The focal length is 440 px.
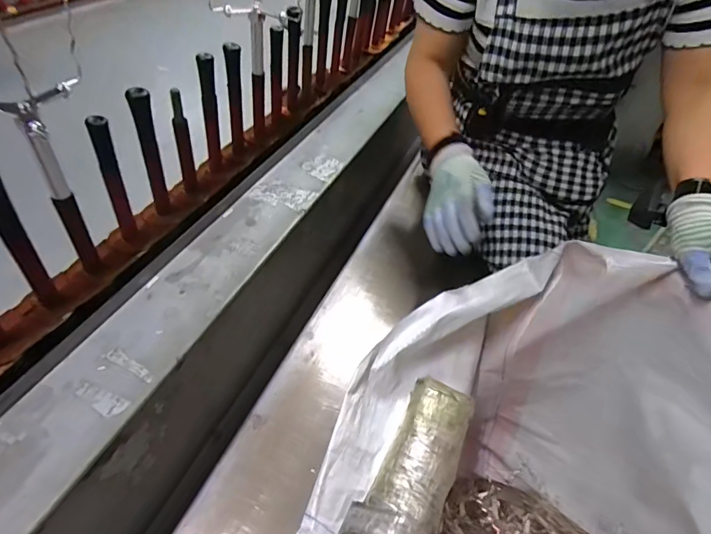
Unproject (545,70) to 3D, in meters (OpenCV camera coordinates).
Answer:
(0.277, -0.287, 0.641)

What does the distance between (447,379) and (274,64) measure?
508 millimetres

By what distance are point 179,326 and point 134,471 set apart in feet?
0.435

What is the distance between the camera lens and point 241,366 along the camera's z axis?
546 millimetres

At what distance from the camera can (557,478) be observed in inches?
32.20

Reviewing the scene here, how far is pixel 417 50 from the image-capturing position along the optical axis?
74.8 cm

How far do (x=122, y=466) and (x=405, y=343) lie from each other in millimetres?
345

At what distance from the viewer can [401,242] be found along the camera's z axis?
2.636 feet

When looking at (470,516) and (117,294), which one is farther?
(470,516)

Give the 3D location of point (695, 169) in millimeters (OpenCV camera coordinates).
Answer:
(449, -128, 581)

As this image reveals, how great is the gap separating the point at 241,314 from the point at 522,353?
43.1cm

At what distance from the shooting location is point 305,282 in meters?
0.684

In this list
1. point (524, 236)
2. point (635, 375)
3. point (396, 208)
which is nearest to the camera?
point (635, 375)

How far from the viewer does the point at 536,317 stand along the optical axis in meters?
0.649

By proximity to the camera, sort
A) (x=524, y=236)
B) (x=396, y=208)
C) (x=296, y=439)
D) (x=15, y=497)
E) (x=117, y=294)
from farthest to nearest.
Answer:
(x=396, y=208) > (x=524, y=236) > (x=296, y=439) > (x=117, y=294) > (x=15, y=497)

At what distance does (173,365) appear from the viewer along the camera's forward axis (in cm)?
39.5

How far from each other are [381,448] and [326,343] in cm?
16.6

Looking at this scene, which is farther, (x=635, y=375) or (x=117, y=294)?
(x=635, y=375)

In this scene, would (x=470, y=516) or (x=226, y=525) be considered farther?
(x=470, y=516)

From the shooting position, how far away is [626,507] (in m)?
0.714

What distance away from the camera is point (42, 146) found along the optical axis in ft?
1.093

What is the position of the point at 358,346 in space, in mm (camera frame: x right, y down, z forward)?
(5, 117, 641)
